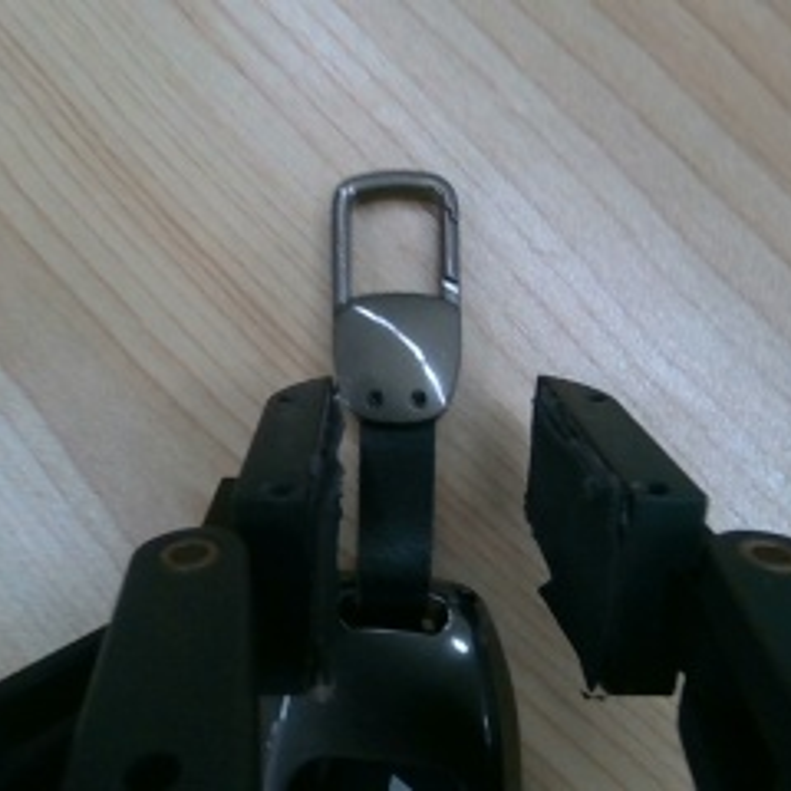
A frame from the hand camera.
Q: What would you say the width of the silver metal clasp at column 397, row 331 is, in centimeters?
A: My estimate is 2.1 centimeters.
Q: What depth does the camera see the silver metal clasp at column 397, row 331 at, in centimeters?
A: 11.4 centimeters from the camera.
